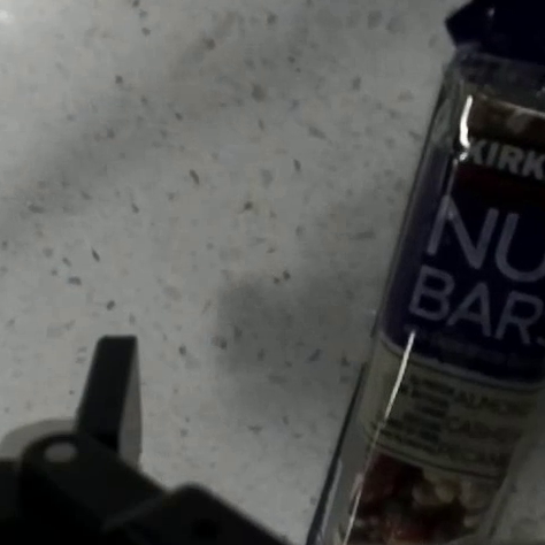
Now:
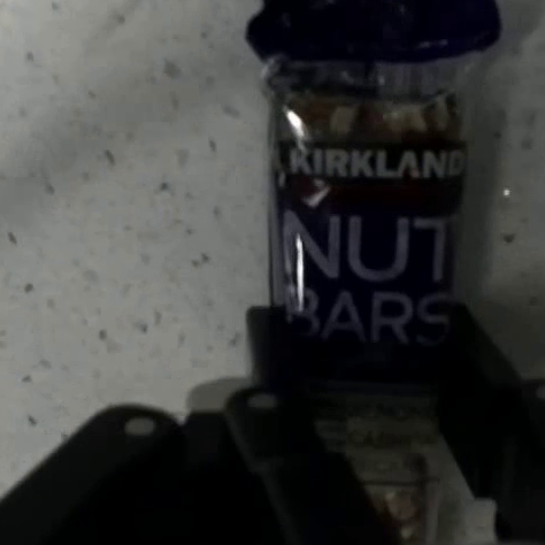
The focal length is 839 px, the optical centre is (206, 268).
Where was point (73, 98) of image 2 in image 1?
[160, 119]
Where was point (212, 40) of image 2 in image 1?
[299, 64]
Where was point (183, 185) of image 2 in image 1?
[266, 204]
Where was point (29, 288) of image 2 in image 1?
[109, 304]
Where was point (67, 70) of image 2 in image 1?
[155, 93]
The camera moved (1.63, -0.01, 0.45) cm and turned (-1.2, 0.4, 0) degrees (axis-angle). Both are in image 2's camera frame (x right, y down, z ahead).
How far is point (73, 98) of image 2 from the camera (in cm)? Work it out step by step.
Same point in image 1: (160, 119)
Lens distortion: small
Corrected for the turn = (160, 119) rotated by (1.2, -0.4, 0) degrees = (154, 101)
Shift in x = 154 - 73 = 81 px
Pixels from centre = 154 - 206 = -52 px
Depth = (focal length * move right - pixels from centre * move ahead) / shift = (839 * 1.63 - (-52) * 0.45) / 81 = (1367.57 - (-23.4)) / 81 = 1390.97 / 81 = 17.2 cm
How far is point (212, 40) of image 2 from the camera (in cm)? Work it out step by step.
Same point in image 1: (299, 64)
Lens distortion: small
Corrected for the turn = (299, 64) rotated by (1.2, -0.4, 0) degrees = (294, 45)
Shift in x = 294 - 212 = 82 px
Pixels from centre = 294 - 206 = 88 px
Depth = (focal length * move right - pixels from centre * move ahead) / shift = (839 * 1.63 - 88 * 0.45) / 82 = (1367.57 - 39.6) / 82 = 1327.97 / 82 = 16.2 cm
